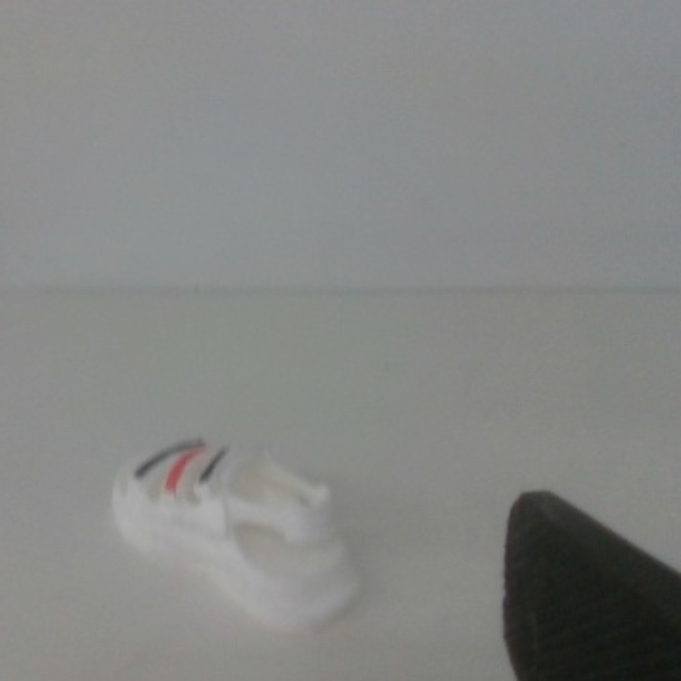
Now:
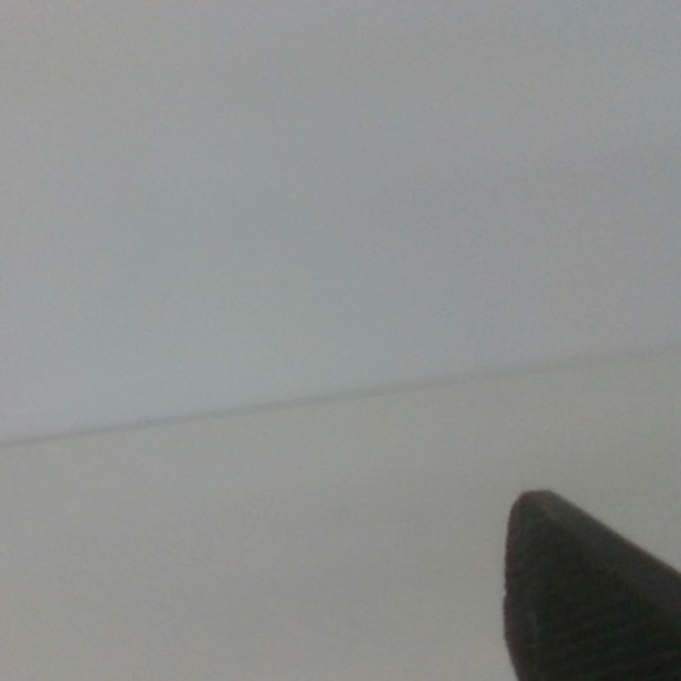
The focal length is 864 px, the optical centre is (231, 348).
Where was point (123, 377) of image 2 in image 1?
[178, 234]
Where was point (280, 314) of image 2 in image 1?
[347, 188]
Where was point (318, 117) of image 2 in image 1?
out of view
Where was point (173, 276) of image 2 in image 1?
[246, 127]
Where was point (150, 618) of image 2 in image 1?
[172, 421]
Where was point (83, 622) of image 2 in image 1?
[102, 416]
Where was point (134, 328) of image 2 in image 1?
[199, 179]
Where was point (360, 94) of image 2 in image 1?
out of view
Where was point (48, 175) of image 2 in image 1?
out of view
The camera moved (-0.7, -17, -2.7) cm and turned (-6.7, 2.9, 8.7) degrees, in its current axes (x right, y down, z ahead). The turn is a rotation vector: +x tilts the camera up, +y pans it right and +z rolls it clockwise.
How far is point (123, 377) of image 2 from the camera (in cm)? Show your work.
Same point in image 1: (178, 234)
Lens distortion: small
Corrected for the turn = (178, 234) rotated by (6.7, -2.9, -8.7) degrees = (107, 142)
Disparity in y = 142 - 377 = -235 px
Pixels from centre = 142 - 348 = -206 px
Depth = (focal length · move down - pixels from centre · move ahead) / disparity = (864 · (-17) - (-206) · (-2.7)) / (-235) = (-14688 - 556.2) / (-235) = -15244.2 / (-235) = 64.9 cm
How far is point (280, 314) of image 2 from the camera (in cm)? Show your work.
Same point in image 1: (347, 188)
Lens distortion: small
Corrected for the turn = (347, 188) rotated by (6.7, -2.9, -8.7) degrees = (272, 69)
Disparity in y = 69 - 314 = -245 px
Pixels from centre = 69 - 348 = -279 px
Depth = (focal length · move down - pixels from centre · move ahead) / disparity = (864 · (-17) - (-279) · (-2.7)) / (-245) = (-14688 - 753.3) / (-245) = -15441.3 / (-245) = 63.0 cm
